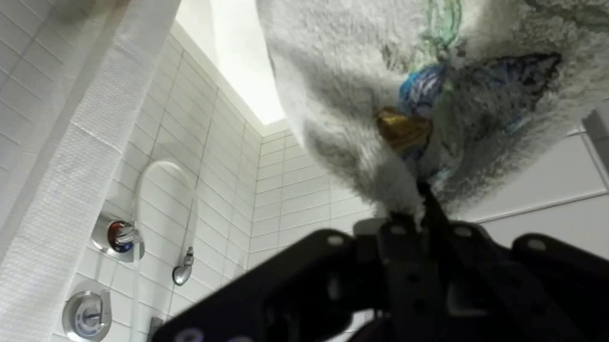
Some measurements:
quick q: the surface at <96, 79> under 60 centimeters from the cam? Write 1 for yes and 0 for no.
0
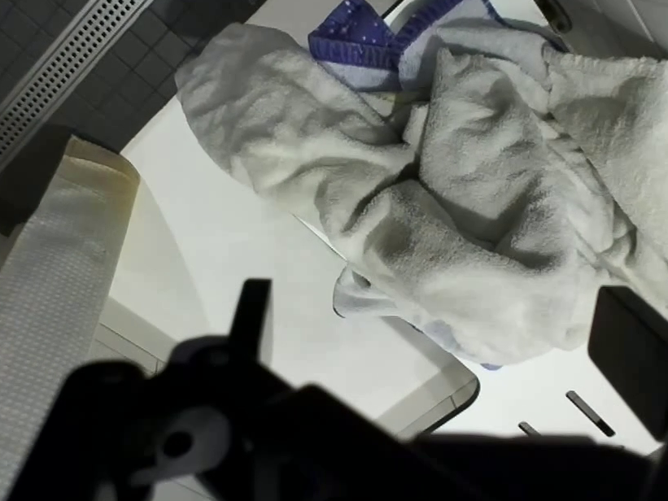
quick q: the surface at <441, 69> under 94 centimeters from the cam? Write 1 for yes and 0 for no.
1
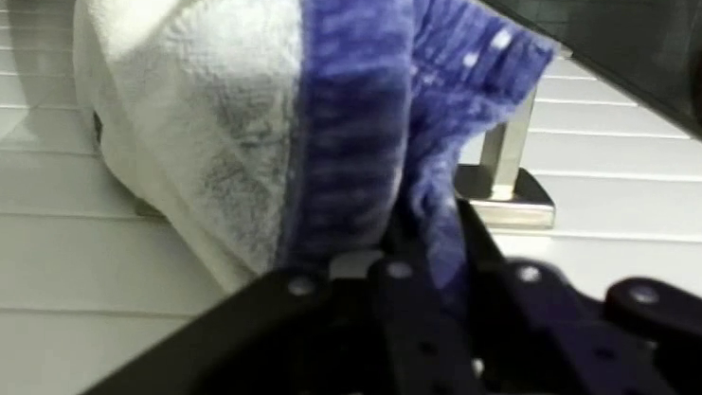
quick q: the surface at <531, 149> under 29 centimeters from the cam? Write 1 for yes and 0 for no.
0
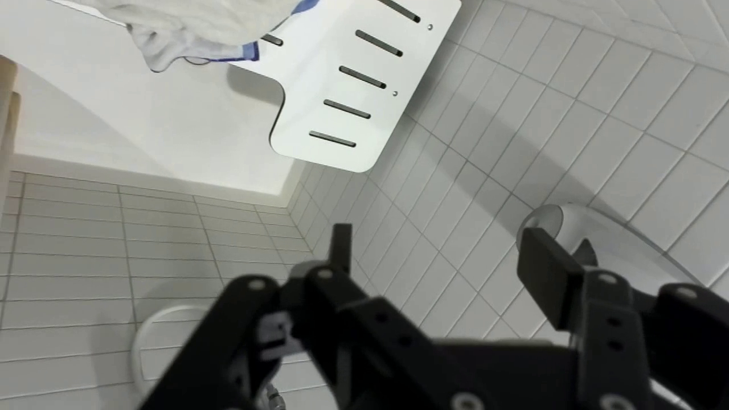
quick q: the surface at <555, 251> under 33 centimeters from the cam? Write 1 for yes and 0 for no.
1
